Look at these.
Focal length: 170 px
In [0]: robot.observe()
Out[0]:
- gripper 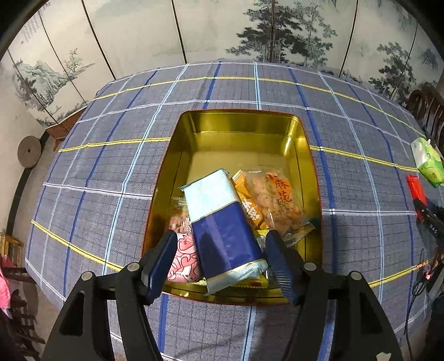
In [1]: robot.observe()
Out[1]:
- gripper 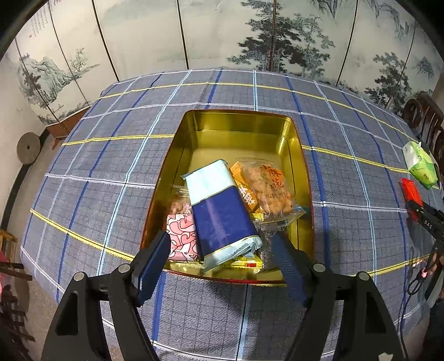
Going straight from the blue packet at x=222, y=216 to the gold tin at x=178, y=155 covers 0.13 meters.
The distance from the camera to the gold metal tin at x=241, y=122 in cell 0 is 0.25 meters.
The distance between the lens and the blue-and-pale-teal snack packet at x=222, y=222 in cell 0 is 0.16 meters.
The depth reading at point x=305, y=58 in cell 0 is 0.67 meters.
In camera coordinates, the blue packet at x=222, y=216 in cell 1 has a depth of 0.17 meters.
